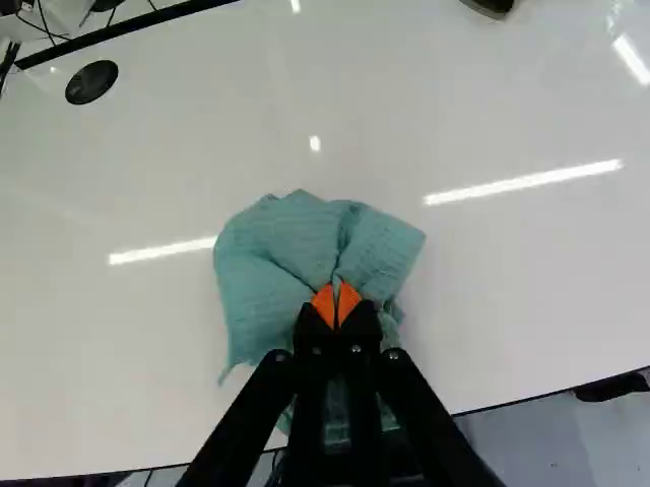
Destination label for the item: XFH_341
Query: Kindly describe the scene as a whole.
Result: The view looks down on a glossy white surface that reflects bright strips of light. A crumpled teal cloth lies near the centre, with the orange tips of a black gripper at it. A few dark objects appear toward the edges of the view, and a grey floor is visible at the lower right.
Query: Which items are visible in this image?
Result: A teal cloth, a black gripper with orange tips, a glossy white table and a dark oval object are visible.
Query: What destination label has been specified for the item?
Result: XFH_341
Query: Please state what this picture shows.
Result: A black gripper with orange tips is positioned at a crumpled teal cloth on a glossy white table.
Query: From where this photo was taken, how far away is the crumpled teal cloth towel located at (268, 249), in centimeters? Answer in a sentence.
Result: That's 18.4cm.
